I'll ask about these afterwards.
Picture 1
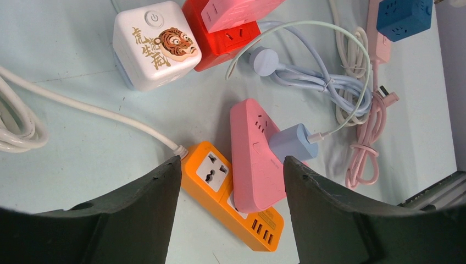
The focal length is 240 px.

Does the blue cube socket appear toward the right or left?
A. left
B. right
B
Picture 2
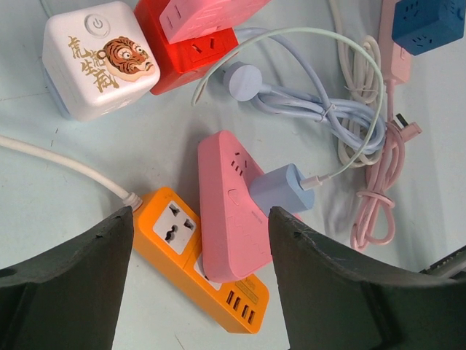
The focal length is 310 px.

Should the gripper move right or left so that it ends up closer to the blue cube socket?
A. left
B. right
B
